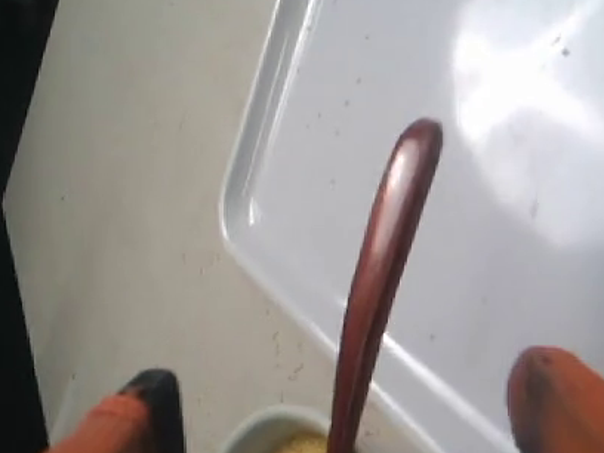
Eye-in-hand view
Depth estimate for the spot at pixel (267, 156), please. [m] Roughly is fine. Leave out the unit.
0.35

Can you tell if the spot at pixel (433, 344) is closer to the camera than the spot at pixel (601, 333)? True or false?
false

how far away is the spot at pixel (327, 345) from the spot at pixel (433, 344)
[m] Roughly is fine. Leave out the unit.
0.05

What's the z-distance of the spot at pixel (113, 54) from the camera? [m] Roughly is fine. Leave out the unit.
0.58

Check whether the distance from the camera to the spot at pixel (299, 419) is below 0.3 m. True or false?
true

In terms of distance from the camera, does the spot at pixel (327, 345) exceed the spot at pixel (120, 222)? True or false?
false

